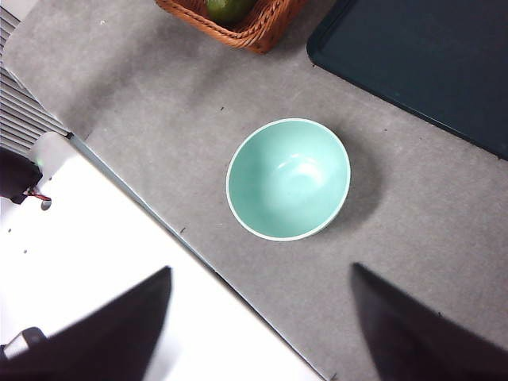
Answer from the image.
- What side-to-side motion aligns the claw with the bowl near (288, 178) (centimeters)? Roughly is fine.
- right 3 cm
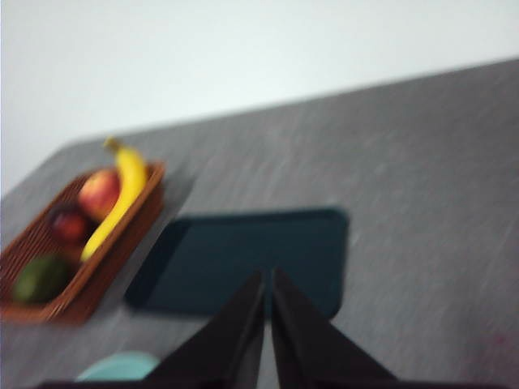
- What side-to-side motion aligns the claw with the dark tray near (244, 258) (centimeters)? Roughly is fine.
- left 3 cm
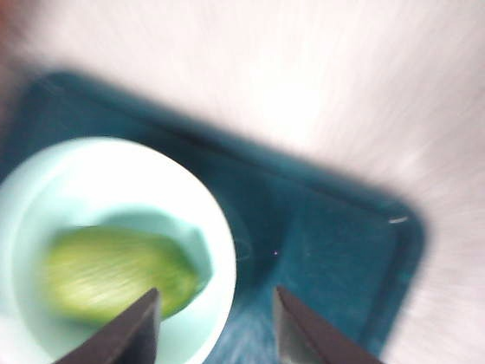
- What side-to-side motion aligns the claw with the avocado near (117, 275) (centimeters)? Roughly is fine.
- left 5 cm
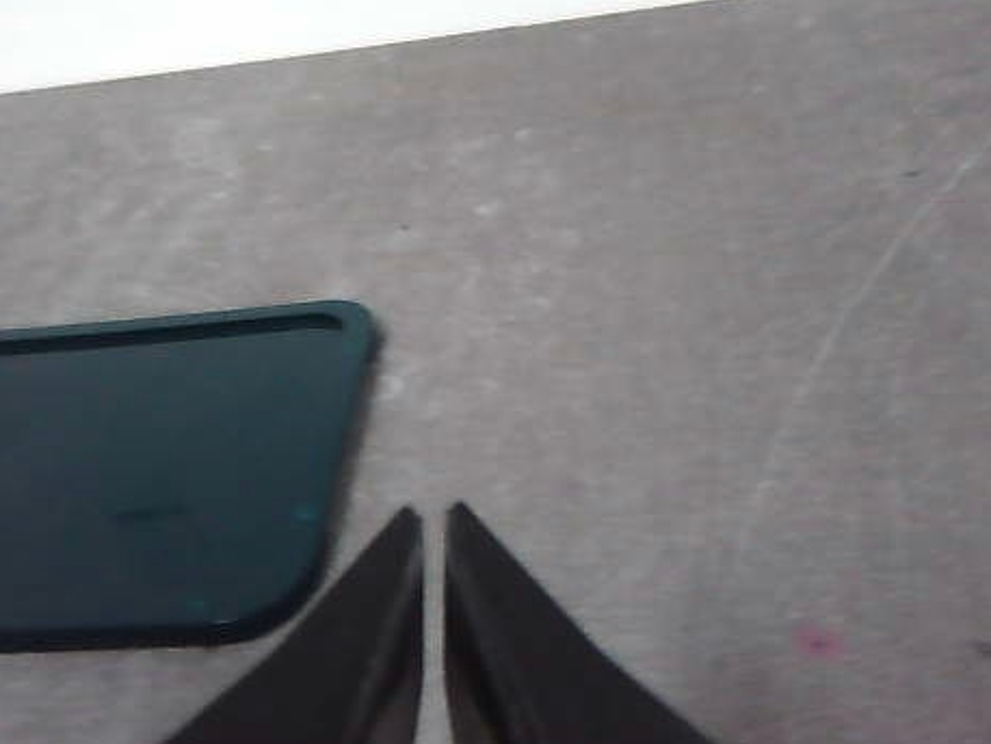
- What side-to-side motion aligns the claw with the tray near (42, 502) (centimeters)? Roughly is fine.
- left 13 cm
